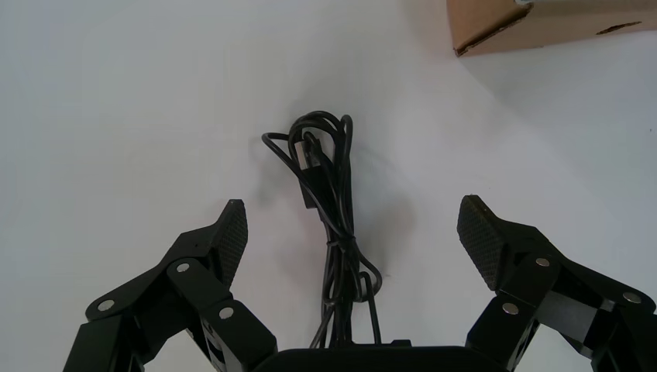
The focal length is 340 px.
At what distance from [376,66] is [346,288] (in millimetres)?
117

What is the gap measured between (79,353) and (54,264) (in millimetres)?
105

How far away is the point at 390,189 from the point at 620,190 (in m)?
0.160

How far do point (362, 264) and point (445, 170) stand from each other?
70 millimetres

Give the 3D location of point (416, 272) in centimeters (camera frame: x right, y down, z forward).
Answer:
(4.8, 4.6, 19.0)

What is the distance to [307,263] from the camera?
0.176m

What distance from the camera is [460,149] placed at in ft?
0.629

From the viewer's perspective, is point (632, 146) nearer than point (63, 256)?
No

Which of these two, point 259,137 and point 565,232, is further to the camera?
point 565,232

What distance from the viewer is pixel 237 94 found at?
0.165 meters

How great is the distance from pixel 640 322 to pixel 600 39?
0.669 feet

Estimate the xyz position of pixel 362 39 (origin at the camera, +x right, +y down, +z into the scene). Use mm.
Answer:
(17, -79, 177)

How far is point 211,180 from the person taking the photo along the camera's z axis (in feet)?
0.537

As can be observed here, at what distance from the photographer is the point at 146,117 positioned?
0.512ft

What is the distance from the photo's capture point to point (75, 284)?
6.02 inches

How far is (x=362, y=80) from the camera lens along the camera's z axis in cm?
17.8

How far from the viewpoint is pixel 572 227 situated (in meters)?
0.210

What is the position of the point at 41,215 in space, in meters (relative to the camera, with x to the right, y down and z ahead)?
(-0.128, 0.011, 0.149)

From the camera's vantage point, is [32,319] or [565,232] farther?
[565,232]

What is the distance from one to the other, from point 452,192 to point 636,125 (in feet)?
0.459

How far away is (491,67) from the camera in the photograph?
7.64 inches
